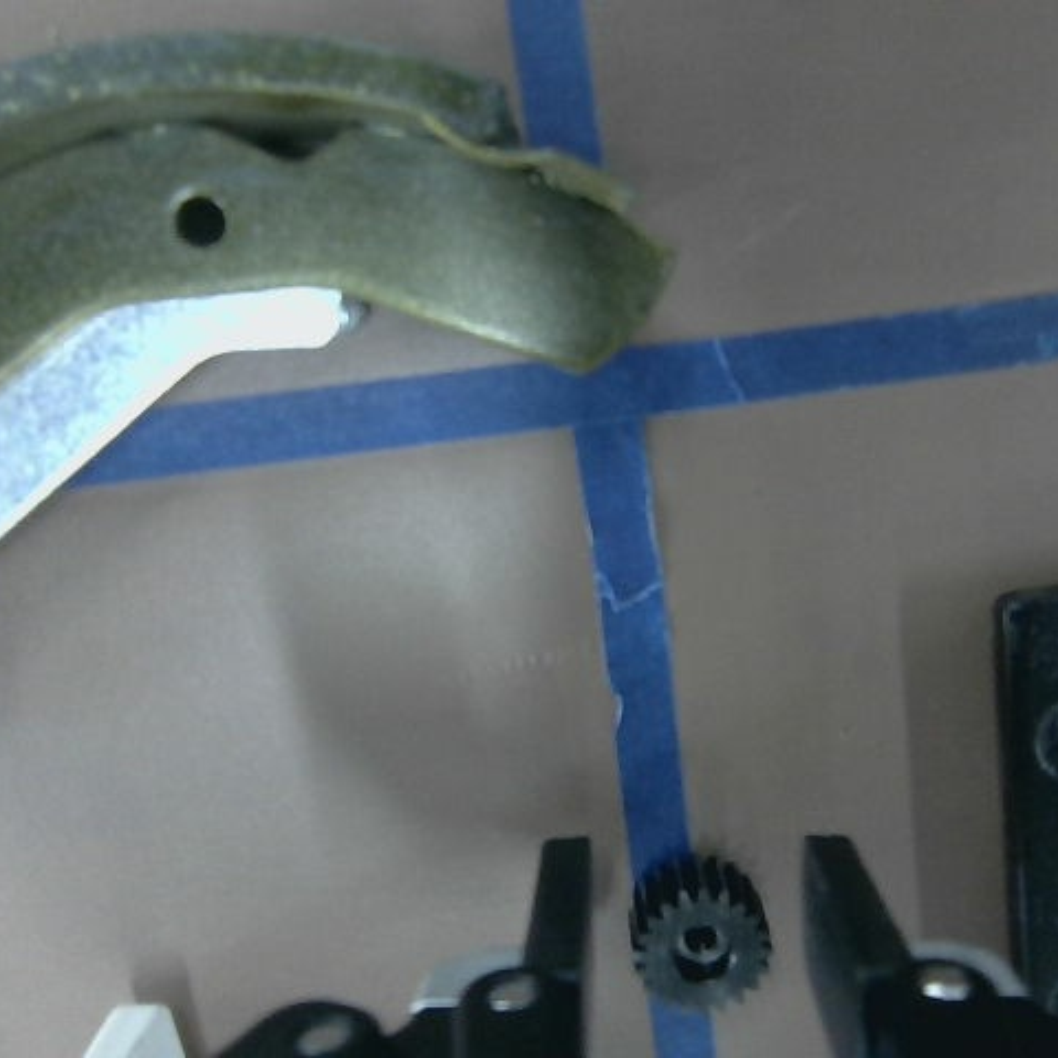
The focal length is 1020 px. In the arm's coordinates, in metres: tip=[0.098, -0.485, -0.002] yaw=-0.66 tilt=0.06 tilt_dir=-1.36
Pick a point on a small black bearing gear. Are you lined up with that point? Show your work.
Small black bearing gear: at (697, 944)
Where the gripper would land: (695, 899)
Error right in the picture ≈ -0.001 m
Error up in the picture ≈ -0.006 m
Picture right, in the arm's axes = (cos(yaw), sin(yaw)) = (cos(-0.66), sin(-0.66)) = (0.790, -0.613)
Picture up, in the arm's axes = (-sin(yaw), cos(yaw)) = (0.613, 0.790)
Move = error right * picture right + error up * picture up = -0.001 * (0.790, -0.613) + (-0.006) * (0.613, 0.790) = (-0.004, -0.004) m
New position = tip + move = (0.098, -0.485) + (-0.004, -0.004) = (0.094, -0.489) m
Distance to move = sqrt((-0.004)^2 + (-0.004)^2) = 0.006 m
Lined up (within 0.02 m)? 0.006 < 0.02, so yes
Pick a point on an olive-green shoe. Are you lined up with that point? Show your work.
Olive-green shoe: at (239, 199)
Where the gripper would land: (695, 899)
Error right in the picture ≈ -0.058 m
Error up in the picture ≈ 0.103 m
Picture right, in the arm's axes = (cos(yaw), sin(yaw)) = (cos(-0.66), sin(-0.66)) = (0.790, -0.613)
Picture up, in the arm's axes = (-sin(yaw), cos(yaw)) = (0.613, 0.790)
Move = error right * picture right + error up * picture up = -0.058 * (0.790, -0.613) + 0.103 * (0.613, 0.790) = (0.017, 0.117) m
New position = tip + move = (0.098, -0.485) + (0.017, 0.117) = (0.115, -0.368) m
Distance to move = sqrt(0.017^2 + 0.117^2) = 0.118 m
Lined up (within 0.02 m)? 0.118 >= 0.02, so no
